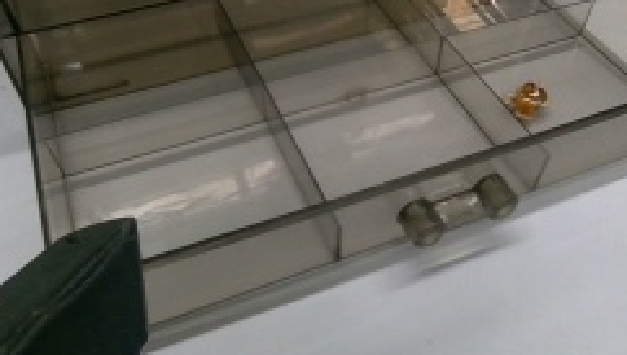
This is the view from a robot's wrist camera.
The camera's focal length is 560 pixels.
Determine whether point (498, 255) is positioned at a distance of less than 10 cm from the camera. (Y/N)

N.

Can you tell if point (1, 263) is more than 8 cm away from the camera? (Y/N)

Y.

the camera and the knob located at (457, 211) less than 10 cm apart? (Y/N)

N.

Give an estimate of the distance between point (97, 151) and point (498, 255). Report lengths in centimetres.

Approximately 14.1 cm.

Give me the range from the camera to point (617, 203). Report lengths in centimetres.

Approximately 18.4 cm.

